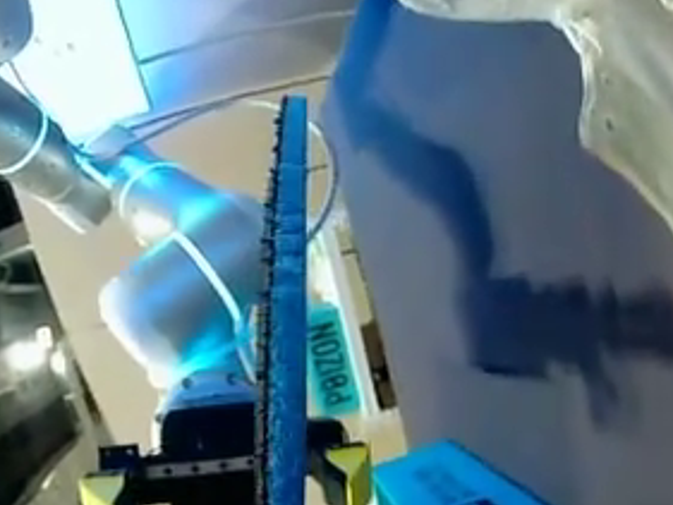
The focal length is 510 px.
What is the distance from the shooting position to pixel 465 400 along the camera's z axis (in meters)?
0.649

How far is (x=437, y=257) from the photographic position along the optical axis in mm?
649

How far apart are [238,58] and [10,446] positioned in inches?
191.15

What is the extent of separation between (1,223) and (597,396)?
21.719ft

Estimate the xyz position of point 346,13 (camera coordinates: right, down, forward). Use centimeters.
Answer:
(6.8, -116.2, 224.9)

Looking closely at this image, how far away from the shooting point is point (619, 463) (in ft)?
1.089

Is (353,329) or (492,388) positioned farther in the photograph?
(353,329)

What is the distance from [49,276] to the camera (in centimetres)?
203.8

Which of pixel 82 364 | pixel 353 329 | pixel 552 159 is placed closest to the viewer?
pixel 552 159

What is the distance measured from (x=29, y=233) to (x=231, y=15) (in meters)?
1.354

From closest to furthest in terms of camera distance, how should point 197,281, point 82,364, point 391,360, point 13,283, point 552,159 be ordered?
point 552,159 < point 197,281 < point 391,360 < point 82,364 < point 13,283

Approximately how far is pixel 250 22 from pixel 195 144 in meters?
0.663

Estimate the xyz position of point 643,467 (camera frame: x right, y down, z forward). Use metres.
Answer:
(0.233, 0.143, 0.301)

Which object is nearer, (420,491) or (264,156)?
(420,491)

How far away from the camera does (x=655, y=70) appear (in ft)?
0.553

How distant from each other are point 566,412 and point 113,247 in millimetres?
2083

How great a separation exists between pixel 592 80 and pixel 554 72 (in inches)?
7.73

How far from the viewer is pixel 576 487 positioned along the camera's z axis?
0.398 metres

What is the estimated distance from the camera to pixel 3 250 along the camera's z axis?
202.99 inches

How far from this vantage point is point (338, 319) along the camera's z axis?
6.030ft

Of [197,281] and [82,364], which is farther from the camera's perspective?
[82,364]

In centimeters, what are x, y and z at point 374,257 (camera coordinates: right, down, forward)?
(7.1, 0.8, 94.6)

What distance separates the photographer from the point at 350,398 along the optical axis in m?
1.817
